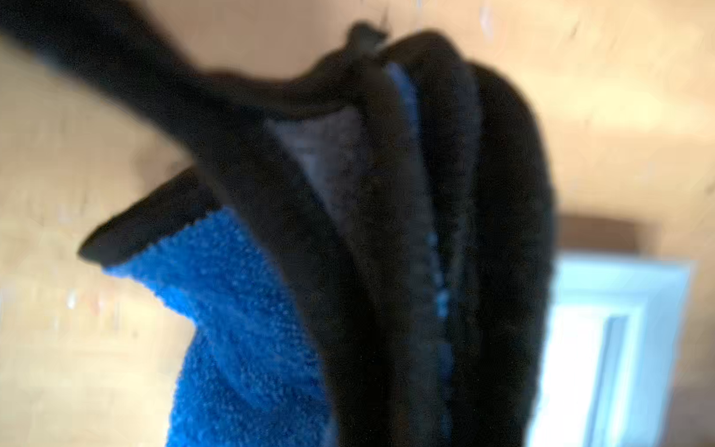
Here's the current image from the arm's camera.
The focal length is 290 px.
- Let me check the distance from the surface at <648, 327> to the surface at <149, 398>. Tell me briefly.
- Approximately 22 cm.
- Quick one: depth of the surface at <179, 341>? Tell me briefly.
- 12 cm.
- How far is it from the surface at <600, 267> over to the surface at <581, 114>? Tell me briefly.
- I'd say 6 cm.
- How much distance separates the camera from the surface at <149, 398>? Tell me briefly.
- 12 cm or so.
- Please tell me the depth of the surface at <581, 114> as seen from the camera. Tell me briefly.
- I'd estimate 12 cm.
